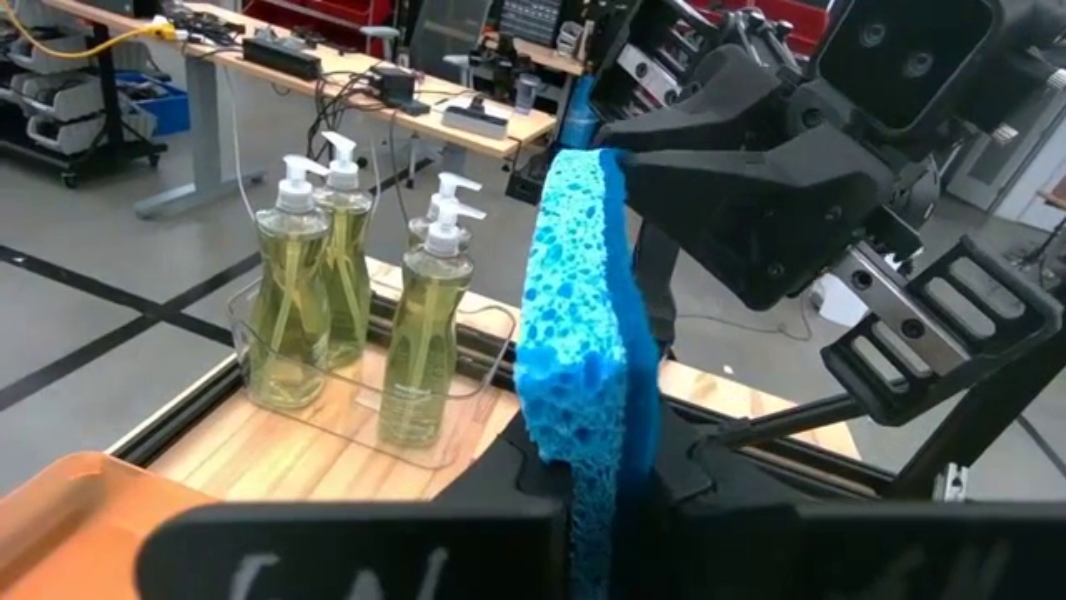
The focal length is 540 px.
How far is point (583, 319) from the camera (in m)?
0.071
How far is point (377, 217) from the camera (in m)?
2.812
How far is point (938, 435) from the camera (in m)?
0.564
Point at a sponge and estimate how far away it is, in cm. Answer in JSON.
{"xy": [575, 317], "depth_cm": 7.1}
